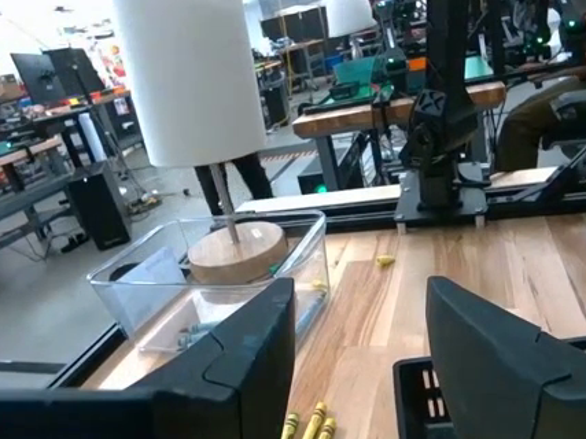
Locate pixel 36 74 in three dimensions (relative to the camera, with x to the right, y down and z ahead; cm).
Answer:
(-224.2, -127.0, 404.4)

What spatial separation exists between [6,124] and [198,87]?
4.130 metres

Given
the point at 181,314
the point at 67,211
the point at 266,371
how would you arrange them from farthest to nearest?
the point at 67,211
the point at 181,314
the point at 266,371

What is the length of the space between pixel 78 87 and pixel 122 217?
1.630 meters

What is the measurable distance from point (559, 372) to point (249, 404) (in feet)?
0.142

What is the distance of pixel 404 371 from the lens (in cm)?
31.7

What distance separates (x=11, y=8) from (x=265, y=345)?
5.855 metres

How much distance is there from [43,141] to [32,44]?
1860mm

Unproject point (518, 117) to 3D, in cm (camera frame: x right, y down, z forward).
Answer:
(88.4, -40.1, 168.3)

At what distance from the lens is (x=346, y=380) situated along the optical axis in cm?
39.3

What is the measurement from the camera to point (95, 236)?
11.749 ft

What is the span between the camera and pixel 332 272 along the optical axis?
58.0 cm

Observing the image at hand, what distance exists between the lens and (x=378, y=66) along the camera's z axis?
1.967 m

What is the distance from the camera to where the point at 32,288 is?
3187mm

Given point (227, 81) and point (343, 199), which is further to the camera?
point (343, 199)

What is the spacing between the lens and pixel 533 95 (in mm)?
1763

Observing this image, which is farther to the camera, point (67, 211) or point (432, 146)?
point (67, 211)

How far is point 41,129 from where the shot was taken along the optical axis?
3.913 m

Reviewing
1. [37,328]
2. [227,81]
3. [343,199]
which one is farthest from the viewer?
[37,328]

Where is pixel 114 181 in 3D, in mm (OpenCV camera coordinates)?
(-1416, -301, 3651)

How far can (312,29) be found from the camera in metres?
5.140

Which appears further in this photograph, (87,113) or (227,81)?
(87,113)

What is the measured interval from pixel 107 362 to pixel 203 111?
30.8cm
